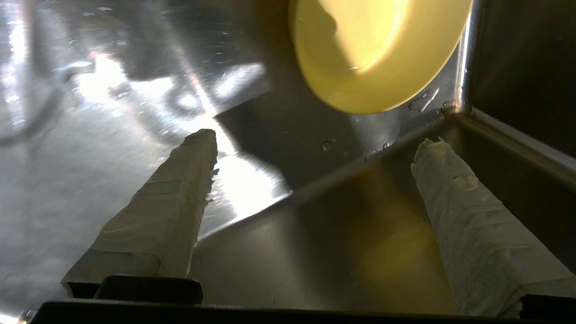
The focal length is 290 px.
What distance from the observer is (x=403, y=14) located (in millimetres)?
219

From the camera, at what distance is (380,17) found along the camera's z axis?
8.50 inches

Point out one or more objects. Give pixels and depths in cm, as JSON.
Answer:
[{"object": "yellow-green bowl", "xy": [368, 49], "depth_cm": 22.7}]

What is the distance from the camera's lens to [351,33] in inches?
8.52

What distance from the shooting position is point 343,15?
20.7 centimetres

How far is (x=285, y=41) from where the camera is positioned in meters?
0.21

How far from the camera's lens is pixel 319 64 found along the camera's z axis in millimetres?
218

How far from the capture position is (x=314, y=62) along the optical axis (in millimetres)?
216
